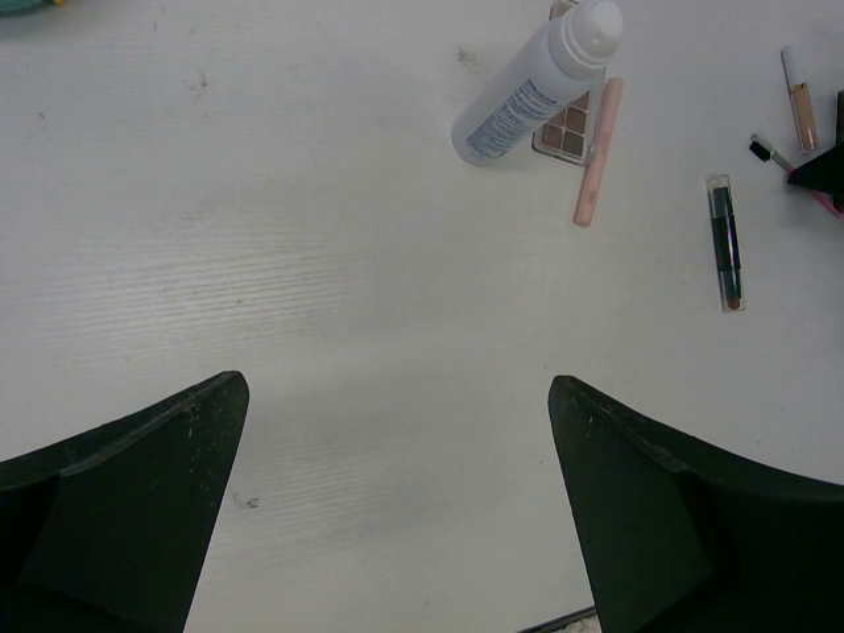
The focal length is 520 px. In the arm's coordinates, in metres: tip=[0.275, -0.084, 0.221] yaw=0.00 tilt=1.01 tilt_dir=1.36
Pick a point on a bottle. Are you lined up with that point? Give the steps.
Bottle: pixel (534, 86)
Spot straight below the gripper: (307, 376)
Error right in the image ≈ 0.105 m
Error up in the image ≈ 0.162 m
Image right, in the arm's axes = (cos(yaw), sin(yaw)) = (cos(0.00), sin(0.00)) = (1.000, 0.000)
Image up, in the arm's axes = (-sin(yaw), cos(yaw)) = (0.000, 1.000)
Move = error right × image right + error up × image up = 0.105 × (1.000, 0.000) + 0.162 × (0.000, 1.000) = (0.105, 0.162) m
New position = tip + move = (0.275, -0.084) + (0.105, 0.162) = (0.380, 0.078) m
Distance to move = √(0.105² + 0.162²) = 0.193 m
Lined up (within 0.02 m)? 0.193 ≥ 0.02, so no
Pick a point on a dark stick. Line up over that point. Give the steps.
Dark stick: pixel (725, 241)
Spot straight below the gripper: (307, 376)
Error right in the image ≈ 0.357 m
Error up in the image ≈ 0.121 m
Image right, in the arm's axes = (cos(yaw), sin(yaw)) = (cos(0.00), sin(0.00)) = (1.000, 0.000)
Image up, in the arm's axes = (-sin(yaw), cos(yaw)) = (0.000, 1.000)
Move = error right × image right + error up × image up = 0.357 × (1.000, 0.000) + 0.121 × (0.000, 1.000) = (0.357, 0.121) m
New position = tip + move = (0.275, -0.084) + (0.357, 0.121) = (0.632, 0.037) m
Distance to move = √(0.357² + 0.121²) = 0.377 m
Lined up already (within 0.02 m)? 0.377 ≥ 0.02, so no
